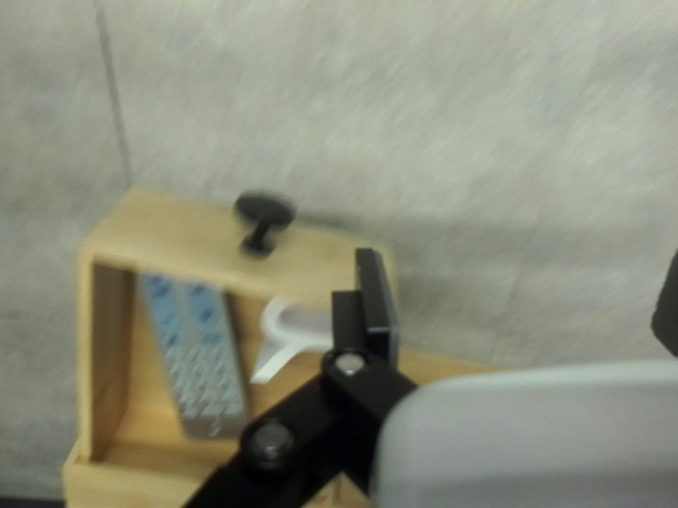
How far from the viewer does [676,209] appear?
36.9 cm

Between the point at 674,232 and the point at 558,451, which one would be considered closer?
the point at 558,451

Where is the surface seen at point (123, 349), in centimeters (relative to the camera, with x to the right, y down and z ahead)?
(-13.7, 6.1, 32.4)

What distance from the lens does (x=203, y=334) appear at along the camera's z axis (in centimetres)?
31.4

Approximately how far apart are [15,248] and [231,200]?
7.82 inches

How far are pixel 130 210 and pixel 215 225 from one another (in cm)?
4.4

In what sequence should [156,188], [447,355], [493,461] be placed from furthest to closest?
1. [447,355]
2. [156,188]
3. [493,461]

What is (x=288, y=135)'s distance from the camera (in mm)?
356

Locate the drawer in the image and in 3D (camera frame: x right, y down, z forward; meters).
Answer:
[109,348], at (-0.135, 0.055, 0.298)

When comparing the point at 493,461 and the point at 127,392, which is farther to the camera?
the point at 127,392

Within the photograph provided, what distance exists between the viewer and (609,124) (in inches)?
13.27

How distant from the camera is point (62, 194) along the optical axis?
39.6 centimetres

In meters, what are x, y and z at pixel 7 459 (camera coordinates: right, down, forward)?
(-0.407, 0.252, 0.620)

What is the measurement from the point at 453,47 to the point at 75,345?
1.424ft

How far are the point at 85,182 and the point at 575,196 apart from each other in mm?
367

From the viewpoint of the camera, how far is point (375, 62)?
1.062 ft

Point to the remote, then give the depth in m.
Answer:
[197,358], 0.324 m

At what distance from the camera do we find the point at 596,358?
0.461m

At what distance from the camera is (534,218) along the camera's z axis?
1.253 ft
